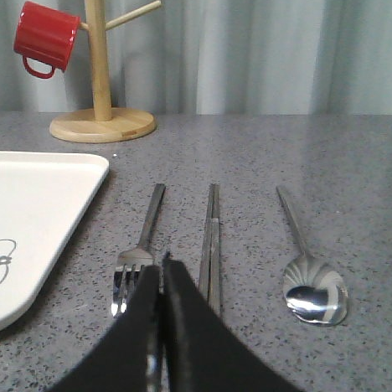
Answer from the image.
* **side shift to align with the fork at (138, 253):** Left by 0.6 inches
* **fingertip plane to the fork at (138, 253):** 5.4 inches
